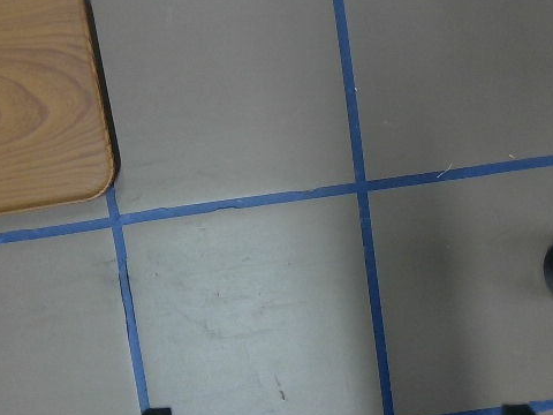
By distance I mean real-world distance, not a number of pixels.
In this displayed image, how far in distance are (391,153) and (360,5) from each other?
0.14 metres

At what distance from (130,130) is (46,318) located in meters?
0.20

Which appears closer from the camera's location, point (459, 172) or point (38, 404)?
point (459, 172)

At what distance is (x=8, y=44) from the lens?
518mm

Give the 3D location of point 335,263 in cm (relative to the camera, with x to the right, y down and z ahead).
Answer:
(5.8, 5.4, 51.5)

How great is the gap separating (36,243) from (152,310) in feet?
0.43

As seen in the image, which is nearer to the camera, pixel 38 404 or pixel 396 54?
pixel 396 54

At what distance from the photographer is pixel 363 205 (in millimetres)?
511

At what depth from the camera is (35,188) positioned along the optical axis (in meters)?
0.52

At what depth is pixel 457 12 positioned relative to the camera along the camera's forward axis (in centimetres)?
49.7

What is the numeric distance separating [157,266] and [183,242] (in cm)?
3.6

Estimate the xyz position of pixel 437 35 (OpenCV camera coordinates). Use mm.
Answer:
(150, -161, 499)

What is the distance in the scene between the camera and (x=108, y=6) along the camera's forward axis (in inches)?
20.21

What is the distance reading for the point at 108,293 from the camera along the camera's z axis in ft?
1.73

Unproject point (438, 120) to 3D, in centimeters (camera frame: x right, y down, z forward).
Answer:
(15.3, -8.2, 50.3)

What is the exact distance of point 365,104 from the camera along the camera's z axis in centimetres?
50.6

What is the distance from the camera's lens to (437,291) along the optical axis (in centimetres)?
51.2

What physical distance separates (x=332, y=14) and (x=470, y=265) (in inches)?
10.75

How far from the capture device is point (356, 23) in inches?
19.78

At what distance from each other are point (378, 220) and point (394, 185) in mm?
37
